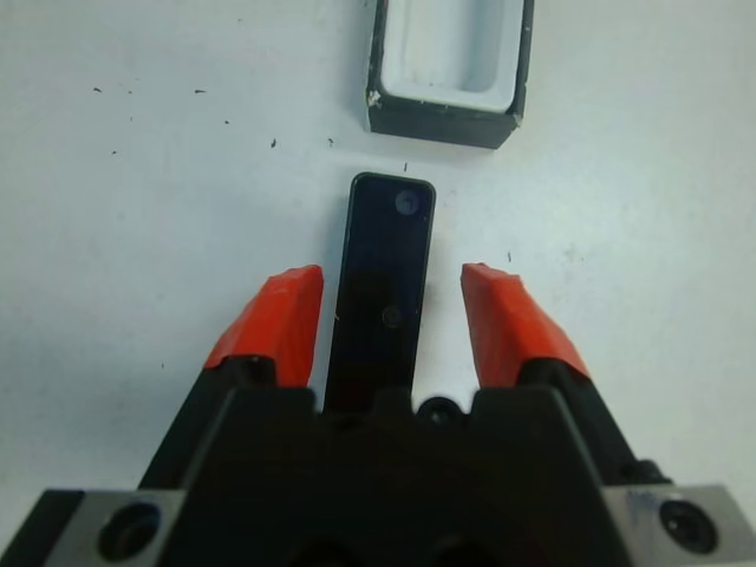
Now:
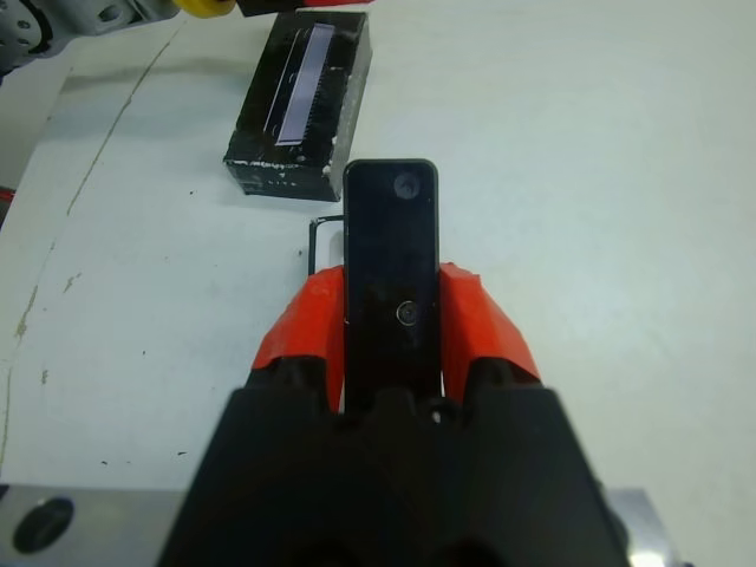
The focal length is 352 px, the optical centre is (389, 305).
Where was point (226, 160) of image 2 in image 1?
out of view
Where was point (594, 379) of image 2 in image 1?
[690, 104]
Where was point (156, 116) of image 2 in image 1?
out of view
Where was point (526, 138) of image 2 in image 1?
out of view
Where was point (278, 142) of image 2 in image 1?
out of view
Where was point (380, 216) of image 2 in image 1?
moved
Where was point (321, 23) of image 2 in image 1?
out of view
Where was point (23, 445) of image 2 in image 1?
out of view
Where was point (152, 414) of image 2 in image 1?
[160, 40]
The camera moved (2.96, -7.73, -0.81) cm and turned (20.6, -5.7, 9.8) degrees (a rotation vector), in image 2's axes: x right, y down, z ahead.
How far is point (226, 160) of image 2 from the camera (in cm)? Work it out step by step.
In image 1: out of view, so can't triangulate
Depth: about 17.2 cm
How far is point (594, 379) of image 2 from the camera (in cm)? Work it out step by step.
In image 1: (690, 104)
Lens distortion: small
With the camera's turn undone = (690, 104) rotated by (-20.6, 5.7, -9.8) degrees = (676, 193)
Shift in y = 193 - 379 = -186 px
Pixels from centre = 193 - 305 = -112 px
Depth = (focal length * move down - pixels from centre * move ahead) / shift = (352 * (-7.73) - (-112) * (-0.81)) / (-186) = (-2720.96 - 90.72) / (-186) = -2811.68 / (-186) = 15.1 cm
